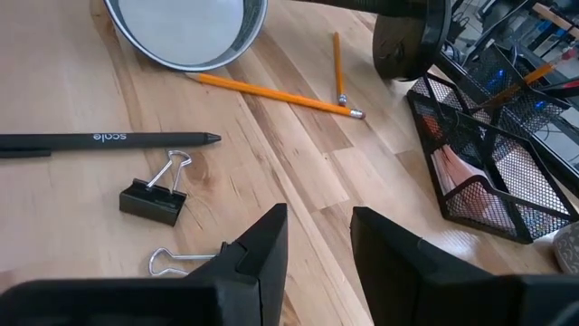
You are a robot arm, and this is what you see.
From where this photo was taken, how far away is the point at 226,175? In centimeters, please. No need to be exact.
21 cm
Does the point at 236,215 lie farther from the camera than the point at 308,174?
no
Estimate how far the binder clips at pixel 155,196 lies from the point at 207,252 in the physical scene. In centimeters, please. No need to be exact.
5 cm
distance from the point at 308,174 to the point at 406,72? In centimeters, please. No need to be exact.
21 cm
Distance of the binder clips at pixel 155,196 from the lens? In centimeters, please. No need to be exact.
17 cm
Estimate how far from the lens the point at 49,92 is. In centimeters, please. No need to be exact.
20 cm
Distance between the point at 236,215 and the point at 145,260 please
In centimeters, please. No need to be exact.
6 cm
